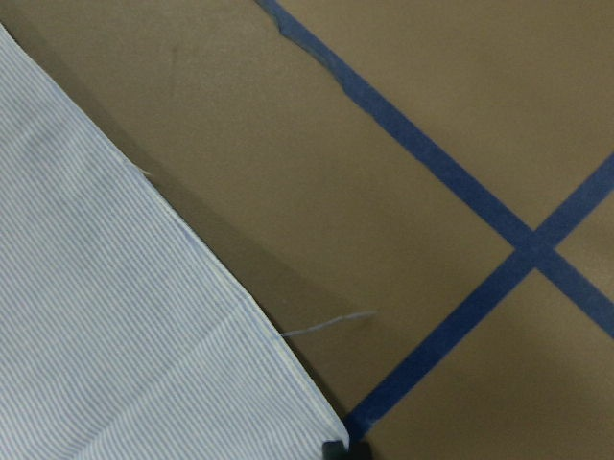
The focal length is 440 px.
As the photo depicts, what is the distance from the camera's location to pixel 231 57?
206 millimetres

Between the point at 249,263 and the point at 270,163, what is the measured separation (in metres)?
0.045

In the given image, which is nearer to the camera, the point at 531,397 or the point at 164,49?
the point at 531,397

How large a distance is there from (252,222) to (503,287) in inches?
4.24

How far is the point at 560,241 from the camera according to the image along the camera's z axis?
175 millimetres

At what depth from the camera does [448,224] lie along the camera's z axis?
18.3 centimetres

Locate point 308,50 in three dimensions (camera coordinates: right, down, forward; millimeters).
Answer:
(0, -81, 200)

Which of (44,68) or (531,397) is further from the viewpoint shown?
(44,68)

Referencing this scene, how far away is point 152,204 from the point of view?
0.673ft

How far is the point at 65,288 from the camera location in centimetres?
20.7

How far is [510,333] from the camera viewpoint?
0.175 metres

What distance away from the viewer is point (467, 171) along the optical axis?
18.4 centimetres

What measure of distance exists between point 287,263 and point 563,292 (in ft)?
0.365

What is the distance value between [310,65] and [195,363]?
14.1 centimetres

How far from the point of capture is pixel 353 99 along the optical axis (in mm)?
195

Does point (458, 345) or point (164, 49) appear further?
point (164, 49)

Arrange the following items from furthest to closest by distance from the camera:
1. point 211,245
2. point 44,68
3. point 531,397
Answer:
point 44,68 > point 211,245 > point 531,397

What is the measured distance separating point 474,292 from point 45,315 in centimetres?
19.2

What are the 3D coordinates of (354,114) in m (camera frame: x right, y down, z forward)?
(0.020, -0.050, 0.194)

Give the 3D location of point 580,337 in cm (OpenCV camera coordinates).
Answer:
(10.5, 4.2, 17.1)

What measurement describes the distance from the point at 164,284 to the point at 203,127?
0.074 m

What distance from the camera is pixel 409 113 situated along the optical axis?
0.624 feet

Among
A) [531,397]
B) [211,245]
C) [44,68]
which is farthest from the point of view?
[44,68]
